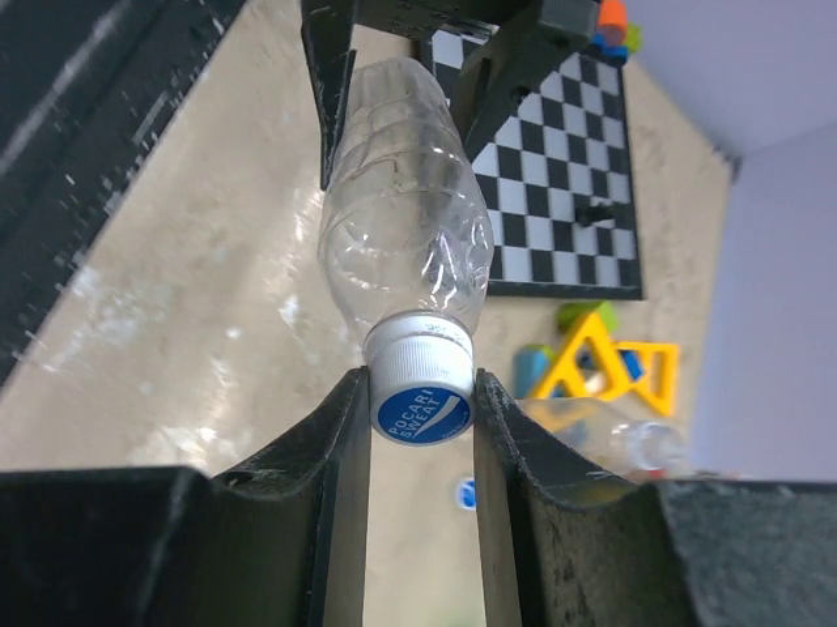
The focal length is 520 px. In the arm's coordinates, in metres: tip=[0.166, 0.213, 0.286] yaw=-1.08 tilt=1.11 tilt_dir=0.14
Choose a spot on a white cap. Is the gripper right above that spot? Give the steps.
White cap: at (420, 353)
Spot straight below the gripper: (423, 383)
Gap right in the image ≈ -0.007 m
Gap up in the image ≈ 0.008 m
Image right, in the arm's axes = (cos(yaw), sin(yaw)) = (cos(-1.08), sin(-1.08)) = (0.471, -0.882)
Image up, in the arm's axes = (-sin(yaw), cos(yaw)) = (0.882, 0.471)
Move = gap right × image right + gap up × image up = -0.007 × (0.471, -0.882) + 0.008 × (0.882, 0.471) = (0.004, 0.010) m
New position = tip + move = (0.166, 0.213) + (0.004, 0.010) = (0.170, 0.223) m
Distance to move = √(0.004² + 0.010²) = 0.011 m
Lined up (within 0.02 m)? 0.011 < 0.02, so yes
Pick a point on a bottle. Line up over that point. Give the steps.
Bottle: at (406, 251)
Spot straight below the gripper: (423, 383)
Gap right in the image ≈ 0.000 m
Gap up in the image ≈ 0.042 m
Image right, in the arm's axes = (cos(yaw), sin(yaw)) = (cos(-1.08), sin(-1.08)) = (0.471, -0.882)
Image up, in the arm's axes = (-sin(yaw), cos(yaw)) = (0.882, 0.471)
Move = gap right × image right + gap up × image up = 0.000 × (0.471, -0.882) + 0.042 × (0.882, 0.471) = (0.037, 0.020) m
New position = tip + move = (0.166, 0.213) + (0.037, 0.020) = (0.203, 0.233) m
Distance to move = √(0.037² + 0.020²) = 0.042 m
Lined up before the move (within 0.02 m)? 0.042 ≥ 0.02, so no
